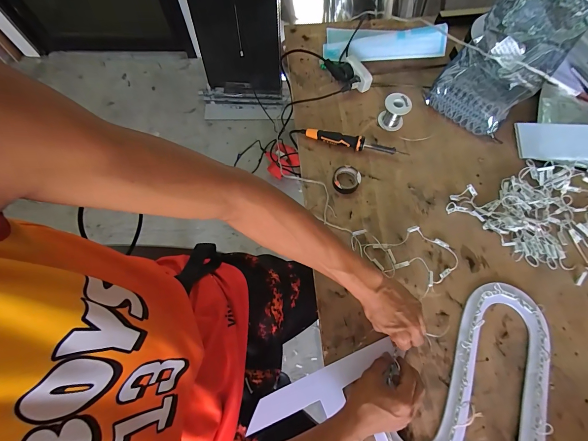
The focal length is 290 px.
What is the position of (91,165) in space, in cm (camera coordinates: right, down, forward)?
(-13.7, -3.8, 19.9)

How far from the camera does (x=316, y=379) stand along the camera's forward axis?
0.457m

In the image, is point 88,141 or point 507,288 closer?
point 88,141

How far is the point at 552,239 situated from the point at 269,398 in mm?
578

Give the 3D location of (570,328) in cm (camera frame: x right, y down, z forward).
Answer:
(47.1, 18.3, 48.3)

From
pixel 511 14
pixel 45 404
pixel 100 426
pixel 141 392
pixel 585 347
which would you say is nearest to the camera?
pixel 45 404

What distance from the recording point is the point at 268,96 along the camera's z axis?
5.156 feet

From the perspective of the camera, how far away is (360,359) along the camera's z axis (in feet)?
1.528

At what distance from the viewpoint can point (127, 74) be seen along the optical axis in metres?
1.709

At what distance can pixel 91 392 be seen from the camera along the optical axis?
0.744 ft

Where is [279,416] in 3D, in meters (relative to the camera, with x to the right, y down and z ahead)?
(-0.021, 0.296, 0.439)

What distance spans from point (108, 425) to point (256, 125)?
1482mm

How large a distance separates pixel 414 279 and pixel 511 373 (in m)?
0.202

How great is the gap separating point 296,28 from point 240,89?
999 millimetres

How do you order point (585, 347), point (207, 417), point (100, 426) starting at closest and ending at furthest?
point (100, 426), point (207, 417), point (585, 347)

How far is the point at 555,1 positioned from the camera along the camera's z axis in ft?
1.809

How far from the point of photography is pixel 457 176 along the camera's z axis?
0.585 metres

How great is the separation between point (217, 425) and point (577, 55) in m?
0.991

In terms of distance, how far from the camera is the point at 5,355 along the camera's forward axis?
0.546 ft

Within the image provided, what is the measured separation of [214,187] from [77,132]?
11.7cm

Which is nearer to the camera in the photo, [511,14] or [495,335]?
[495,335]

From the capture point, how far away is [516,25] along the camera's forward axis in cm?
59.0
